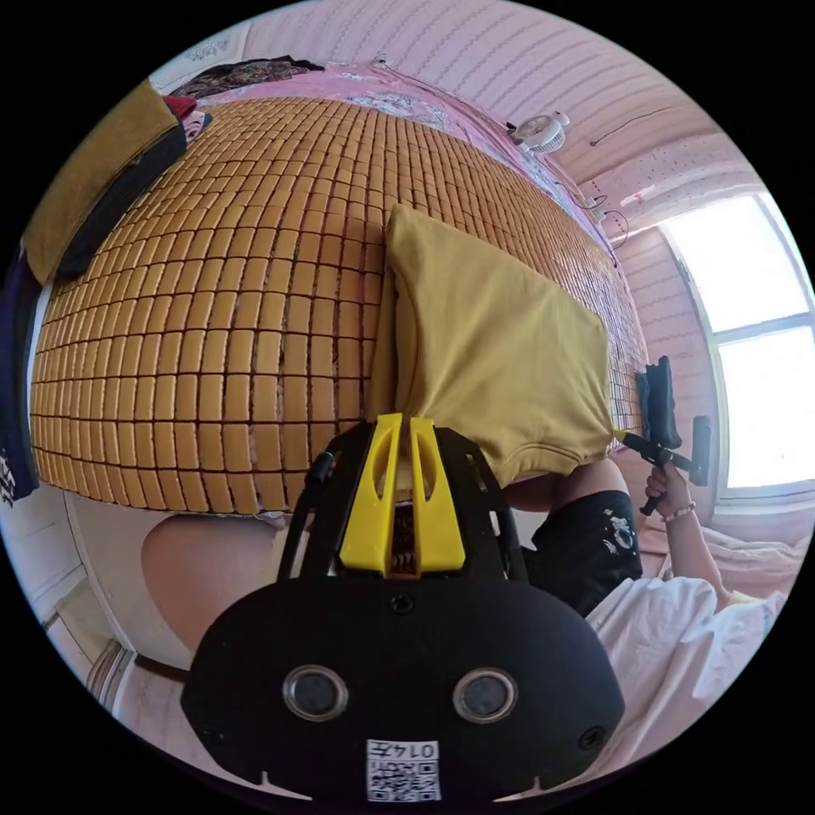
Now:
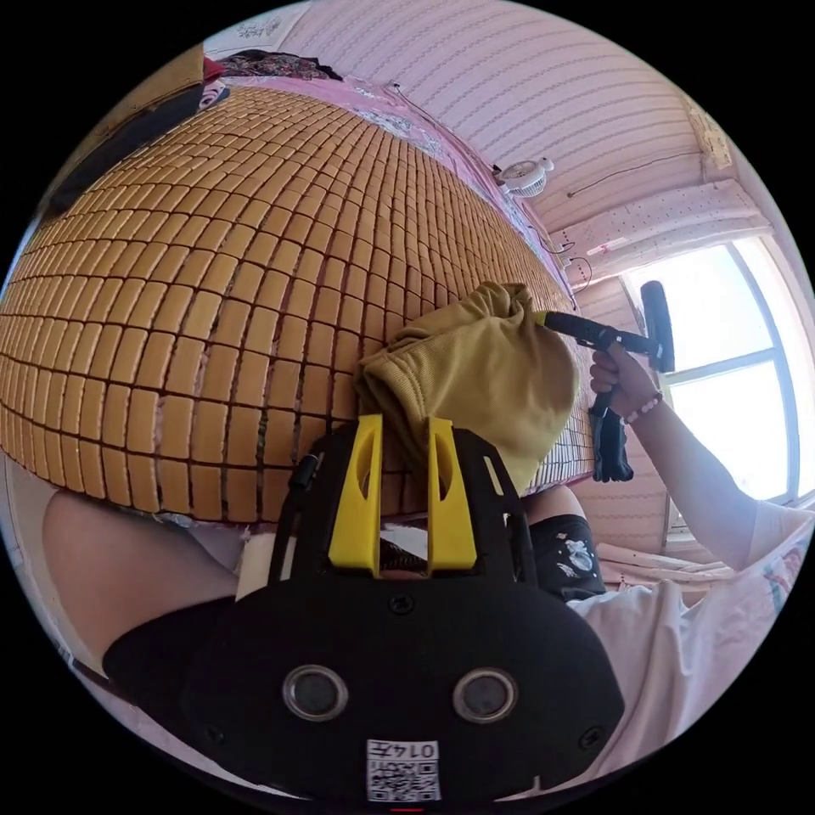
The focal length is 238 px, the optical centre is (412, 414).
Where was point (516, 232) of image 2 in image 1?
[544, 193]
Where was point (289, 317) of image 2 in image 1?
[341, 340]
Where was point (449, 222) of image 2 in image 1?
[473, 201]
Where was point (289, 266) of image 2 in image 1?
[331, 290]
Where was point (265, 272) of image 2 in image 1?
[310, 302]
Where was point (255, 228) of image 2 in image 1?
[289, 259]
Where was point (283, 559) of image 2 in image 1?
on the gripper
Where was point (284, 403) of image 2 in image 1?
[350, 416]
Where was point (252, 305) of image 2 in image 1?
[307, 335]
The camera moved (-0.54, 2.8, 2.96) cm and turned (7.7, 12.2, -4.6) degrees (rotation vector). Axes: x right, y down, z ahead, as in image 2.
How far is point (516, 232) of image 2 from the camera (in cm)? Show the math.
Match in image 1: (544, 193)
Lens distortion: too large to triangulate
Depth by eye ≈ 64.7 cm
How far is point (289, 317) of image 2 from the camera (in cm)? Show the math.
Match in image 1: (341, 340)
Lens distortion: too large to triangulate
Depth by eye ≈ 16.0 cm
